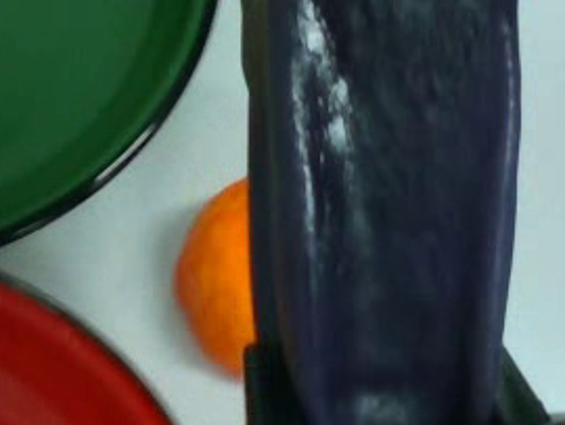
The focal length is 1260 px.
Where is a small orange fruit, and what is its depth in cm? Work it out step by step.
Location: (214, 289)
Endpoints: (210, 201), (218, 362)
Size in pixels = √((218 - 210)² + (362 - 201)²) = 161 px
Actual size ≈ 4.9 cm
Depth = focal length · actual size / size in pixels = 1260 · 4.9 / 161 = 38.3 cm
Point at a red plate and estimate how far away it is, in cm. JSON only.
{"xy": [9, 394], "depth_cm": 38.3}
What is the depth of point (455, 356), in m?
0.168
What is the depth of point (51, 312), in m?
0.364
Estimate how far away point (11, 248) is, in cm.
40.4
